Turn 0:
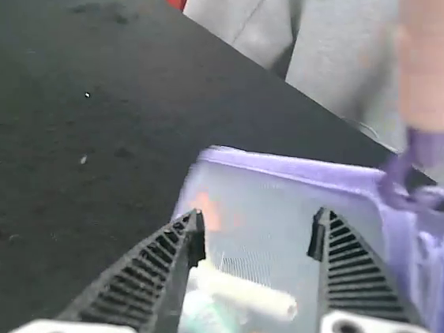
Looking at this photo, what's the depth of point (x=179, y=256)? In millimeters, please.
about 112 mm
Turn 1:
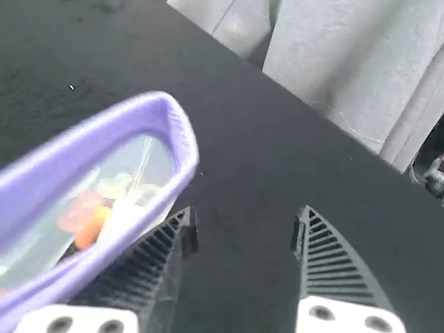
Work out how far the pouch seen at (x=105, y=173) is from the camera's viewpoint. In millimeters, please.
about 340 mm
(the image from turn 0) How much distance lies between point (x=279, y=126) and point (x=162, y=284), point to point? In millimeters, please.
about 380 mm
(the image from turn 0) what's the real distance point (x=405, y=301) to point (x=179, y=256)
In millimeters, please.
about 63 mm
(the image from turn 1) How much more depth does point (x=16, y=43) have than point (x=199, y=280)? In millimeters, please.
about 151 mm
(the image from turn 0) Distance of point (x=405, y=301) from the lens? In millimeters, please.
about 85 mm
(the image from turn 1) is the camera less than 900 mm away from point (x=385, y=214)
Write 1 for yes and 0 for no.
1
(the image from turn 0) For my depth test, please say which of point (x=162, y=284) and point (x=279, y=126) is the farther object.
point (x=279, y=126)
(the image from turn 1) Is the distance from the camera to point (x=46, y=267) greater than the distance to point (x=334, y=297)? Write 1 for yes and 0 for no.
1
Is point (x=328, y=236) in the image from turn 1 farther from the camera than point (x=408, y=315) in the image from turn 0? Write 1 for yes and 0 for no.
1
